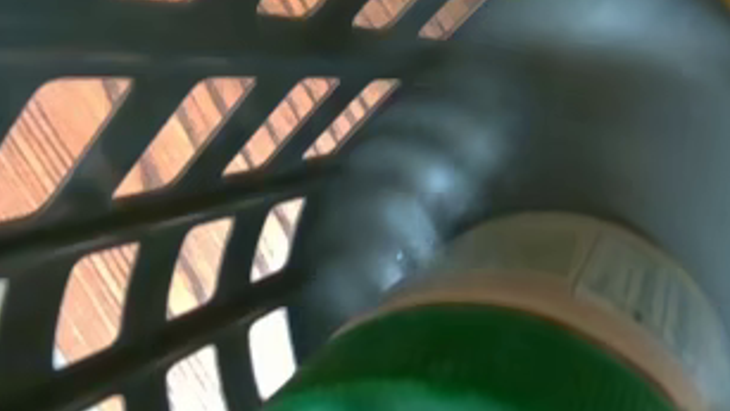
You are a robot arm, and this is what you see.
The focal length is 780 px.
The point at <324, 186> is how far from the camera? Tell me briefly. The point at <324, 186> lies at roughly 6.0 inches from the camera.
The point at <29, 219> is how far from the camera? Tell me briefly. The point at <29, 219> lies at roughly 3.4 inches from the camera.
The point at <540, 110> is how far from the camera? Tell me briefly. The point at <540, 110> lies at roughly 5.8 inches from the camera.
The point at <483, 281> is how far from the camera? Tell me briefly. The point at <483, 281> lies at roughly 4.5 inches from the camera.
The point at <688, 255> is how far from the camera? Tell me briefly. The point at <688, 255> lies at roughly 5.7 inches from the camera.
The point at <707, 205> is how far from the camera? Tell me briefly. The point at <707, 205> lies at roughly 5.5 inches from the camera.
